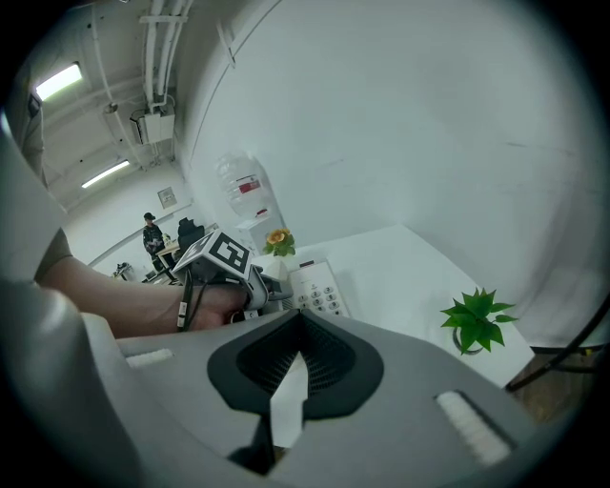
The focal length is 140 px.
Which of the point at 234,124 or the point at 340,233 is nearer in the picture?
the point at 340,233

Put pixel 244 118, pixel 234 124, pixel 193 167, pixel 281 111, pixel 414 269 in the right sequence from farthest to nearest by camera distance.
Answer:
pixel 193 167
pixel 234 124
pixel 244 118
pixel 281 111
pixel 414 269

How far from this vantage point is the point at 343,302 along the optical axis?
10.43 inches

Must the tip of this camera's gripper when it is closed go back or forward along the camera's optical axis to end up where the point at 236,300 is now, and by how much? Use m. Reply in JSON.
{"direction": "forward", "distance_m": 0.054}

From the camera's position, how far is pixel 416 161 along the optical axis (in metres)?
0.393

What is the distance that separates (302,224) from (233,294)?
0.837m

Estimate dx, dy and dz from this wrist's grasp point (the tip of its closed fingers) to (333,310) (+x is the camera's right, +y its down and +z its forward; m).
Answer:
(0.069, 0.084, 0.152)

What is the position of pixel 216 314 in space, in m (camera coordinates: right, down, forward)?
(-0.101, 0.090, 0.147)

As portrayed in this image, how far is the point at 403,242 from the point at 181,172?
5.521 meters

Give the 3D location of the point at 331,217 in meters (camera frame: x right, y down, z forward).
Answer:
(0.167, -0.119, 0.783)

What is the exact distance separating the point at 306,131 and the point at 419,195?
0.585 metres

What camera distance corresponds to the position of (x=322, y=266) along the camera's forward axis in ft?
1.146

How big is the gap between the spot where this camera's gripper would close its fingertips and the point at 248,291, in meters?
0.082

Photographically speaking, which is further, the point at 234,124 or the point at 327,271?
the point at 234,124

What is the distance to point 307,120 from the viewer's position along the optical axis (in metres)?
0.577

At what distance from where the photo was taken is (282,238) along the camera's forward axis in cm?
43.6

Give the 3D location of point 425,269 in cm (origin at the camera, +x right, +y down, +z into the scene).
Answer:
(32.4, 7.8, 30.3)

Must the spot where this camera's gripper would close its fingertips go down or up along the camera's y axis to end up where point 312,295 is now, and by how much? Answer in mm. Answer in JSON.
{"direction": "down", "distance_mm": 68}

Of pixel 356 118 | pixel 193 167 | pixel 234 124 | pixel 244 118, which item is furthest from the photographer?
pixel 193 167

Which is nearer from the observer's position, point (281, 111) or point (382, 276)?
point (382, 276)

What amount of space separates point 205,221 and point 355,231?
14.488ft

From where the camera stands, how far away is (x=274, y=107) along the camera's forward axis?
0.638 meters

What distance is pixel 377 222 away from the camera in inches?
23.98

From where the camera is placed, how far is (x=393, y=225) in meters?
0.564

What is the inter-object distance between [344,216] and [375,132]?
410 mm

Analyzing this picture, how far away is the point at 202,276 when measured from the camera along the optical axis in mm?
163

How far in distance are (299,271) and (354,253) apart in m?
0.218
